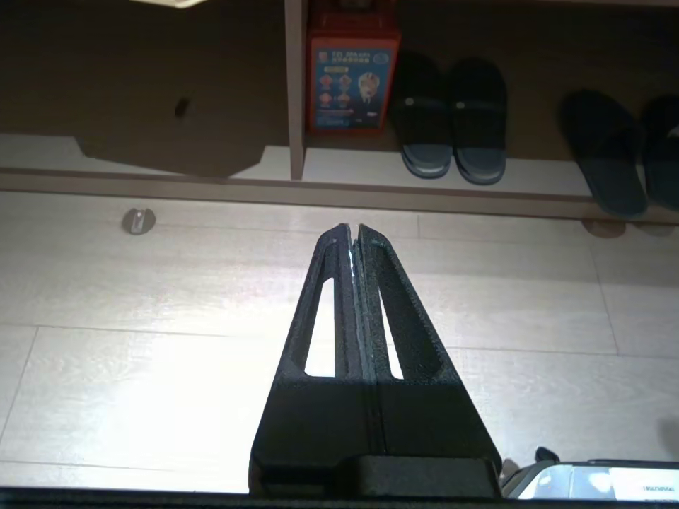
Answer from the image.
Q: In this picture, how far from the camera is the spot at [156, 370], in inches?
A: Estimated at 27.0 inches.
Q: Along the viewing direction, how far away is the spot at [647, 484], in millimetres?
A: Approximately 431 millimetres.
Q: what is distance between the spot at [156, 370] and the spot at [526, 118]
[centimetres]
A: approx 78.3 centimetres
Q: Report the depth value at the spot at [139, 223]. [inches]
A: Approximately 31.6 inches.
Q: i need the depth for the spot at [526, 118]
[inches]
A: The camera is 34.4 inches from the spot at [526, 118].
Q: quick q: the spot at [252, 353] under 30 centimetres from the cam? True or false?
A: False
